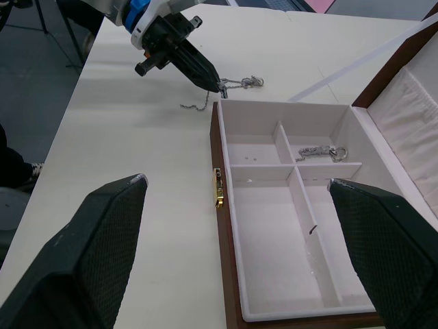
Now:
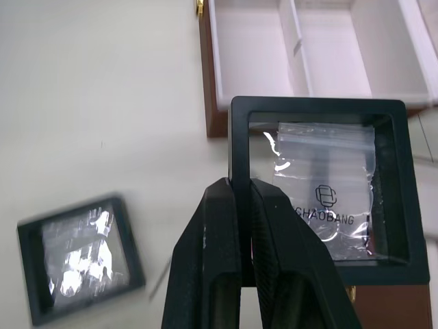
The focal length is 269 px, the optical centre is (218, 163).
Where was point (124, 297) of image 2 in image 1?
out of view
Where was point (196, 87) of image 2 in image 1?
[215, 272]
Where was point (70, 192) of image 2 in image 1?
out of view
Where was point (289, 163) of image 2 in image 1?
out of view
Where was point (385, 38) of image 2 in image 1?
hidden
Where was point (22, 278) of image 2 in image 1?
out of view
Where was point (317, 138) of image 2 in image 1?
out of view
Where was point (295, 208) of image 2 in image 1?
out of view
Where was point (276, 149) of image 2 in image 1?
out of view
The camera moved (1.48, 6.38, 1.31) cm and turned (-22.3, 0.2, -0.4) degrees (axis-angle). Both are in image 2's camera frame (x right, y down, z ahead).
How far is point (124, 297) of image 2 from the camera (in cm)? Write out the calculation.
Same point in image 1: out of view, so can't triangulate
Depth by eye ~ 17.8 cm
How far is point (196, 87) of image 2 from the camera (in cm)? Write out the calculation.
Same point in image 1: (215, 272)
Lens distortion: small
Without the rotation = (215, 272) rotated by (22.3, -0.2, 0.4) degrees = (214, 162)
Disparity in y = 162 - 87 = 75 px
Pixels from centre = 162 - 163 = -1 px
Depth = (focal length * move down - pixels from centre * move ahead) / disparity = (269 * 6.38 - (-1) * 1.31) / 75 = (1716.22 - (-1.31)) / 75 = 1717.53 / 75 = 22.9 cm
